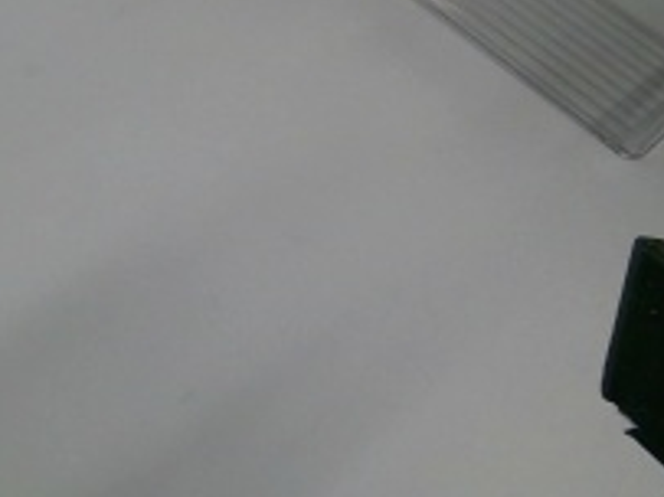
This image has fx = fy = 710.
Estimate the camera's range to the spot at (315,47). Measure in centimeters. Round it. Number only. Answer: 35
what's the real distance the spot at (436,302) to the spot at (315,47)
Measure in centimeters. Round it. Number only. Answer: 14
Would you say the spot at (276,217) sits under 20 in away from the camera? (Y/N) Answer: Y
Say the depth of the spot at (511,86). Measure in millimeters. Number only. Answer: 366
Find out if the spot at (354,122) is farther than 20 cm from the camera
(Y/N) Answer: Y
